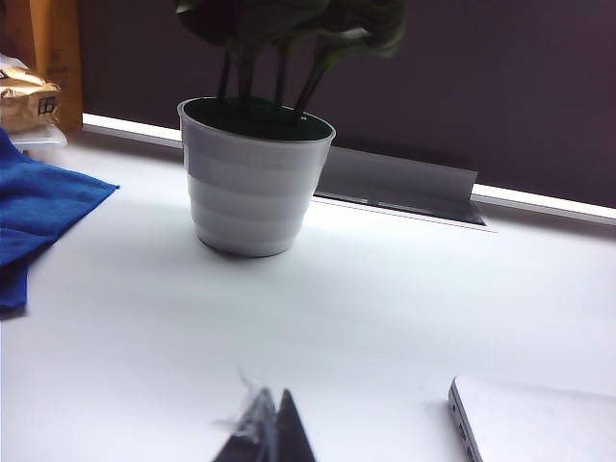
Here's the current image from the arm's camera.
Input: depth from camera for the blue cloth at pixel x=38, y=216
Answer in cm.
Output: 43.9 cm
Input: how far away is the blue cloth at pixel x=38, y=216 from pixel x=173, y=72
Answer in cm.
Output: 34.2 cm
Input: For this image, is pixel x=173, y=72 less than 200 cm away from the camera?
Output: yes
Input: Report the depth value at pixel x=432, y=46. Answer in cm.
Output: 66.3 cm
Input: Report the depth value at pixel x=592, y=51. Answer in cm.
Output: 66.2 cm
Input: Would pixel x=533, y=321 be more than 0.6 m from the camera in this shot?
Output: no
